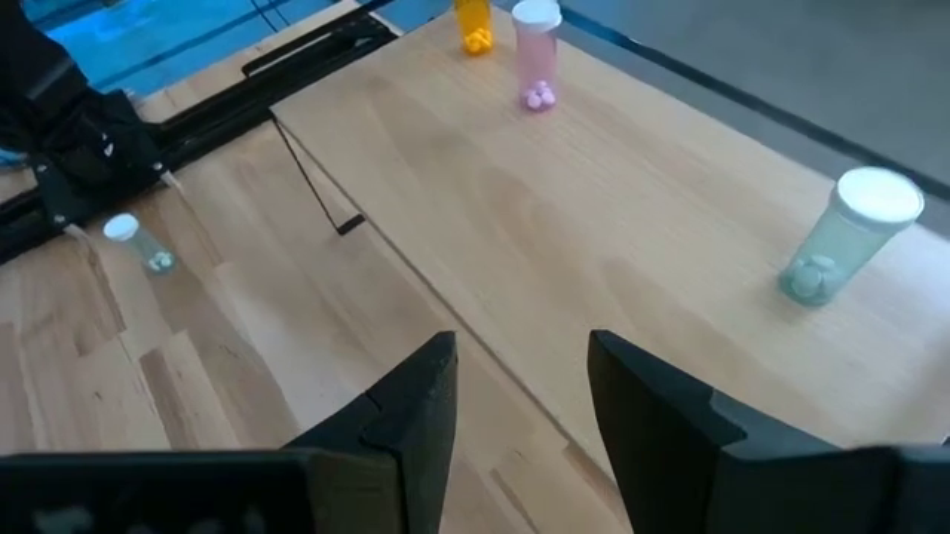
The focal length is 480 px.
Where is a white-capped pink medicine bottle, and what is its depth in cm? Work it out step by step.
Pixel: (532, 39)
Edges: (517, 55), (555, 55)
Size in the image = 555 - 517 = 38 px
Actual size ≈ 2.3 cm
Distance = focal length · actual size / size in the image = 480 · 2.3 / 38 = 29.1 cm
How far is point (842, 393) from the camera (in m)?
0.191
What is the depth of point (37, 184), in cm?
54.3
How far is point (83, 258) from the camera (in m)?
0.486
